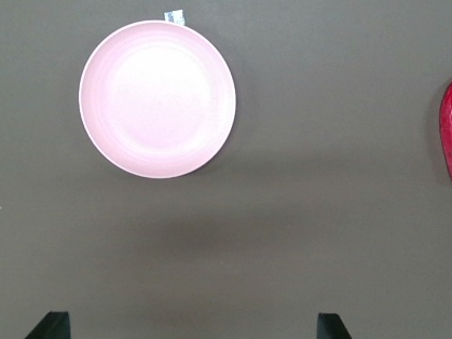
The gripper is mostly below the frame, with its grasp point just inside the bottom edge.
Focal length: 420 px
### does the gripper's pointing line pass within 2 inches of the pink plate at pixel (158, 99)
Nope.

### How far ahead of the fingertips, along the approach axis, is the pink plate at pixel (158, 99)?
About 15.2 inches, forward only.

